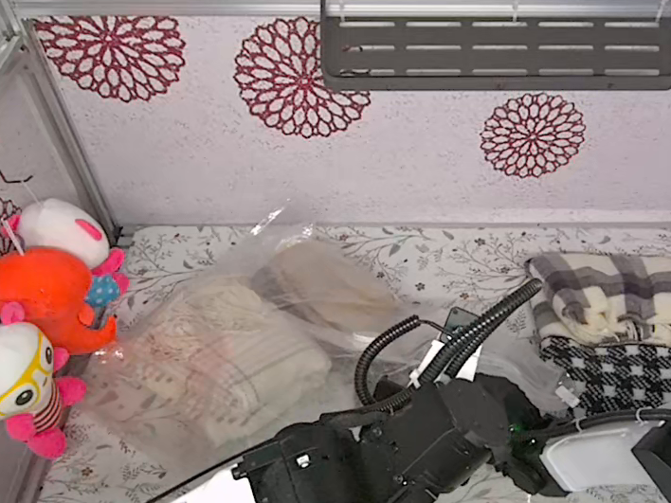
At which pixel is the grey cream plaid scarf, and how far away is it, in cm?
(645, 299), 105.9 cm
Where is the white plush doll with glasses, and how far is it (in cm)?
(4, 373), 81.1 cm
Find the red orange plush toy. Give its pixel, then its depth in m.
(51, 287), 0.890 m
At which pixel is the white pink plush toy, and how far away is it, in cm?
(62, 223), 95.8 cm
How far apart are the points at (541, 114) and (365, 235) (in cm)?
35.9
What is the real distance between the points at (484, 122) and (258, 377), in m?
0.534
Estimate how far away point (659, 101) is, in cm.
109.8
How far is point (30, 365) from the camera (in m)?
0.826
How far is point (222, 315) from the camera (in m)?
0.999
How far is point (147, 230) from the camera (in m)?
1.244
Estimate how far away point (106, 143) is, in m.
1.139
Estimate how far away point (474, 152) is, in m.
1.176
